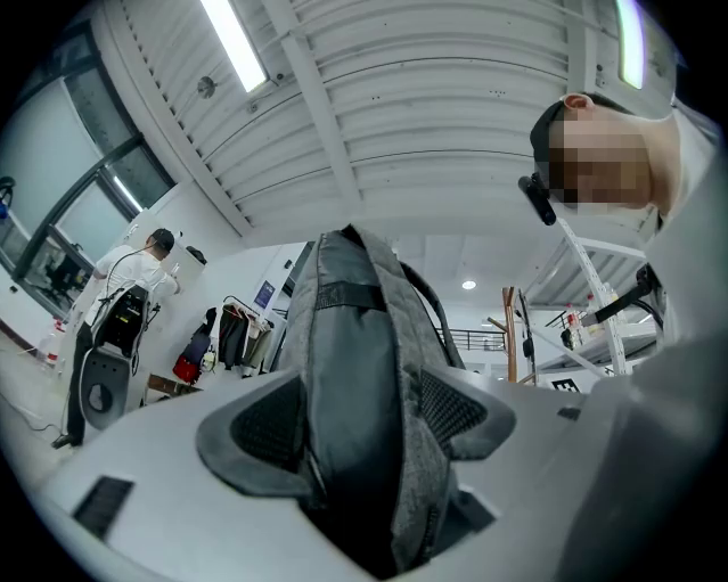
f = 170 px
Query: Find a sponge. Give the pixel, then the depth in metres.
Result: not in this picture
Query: Locate the clothes rail and estimate the distance from the camera (metres).
Result: (232, 336), 1.84 metres
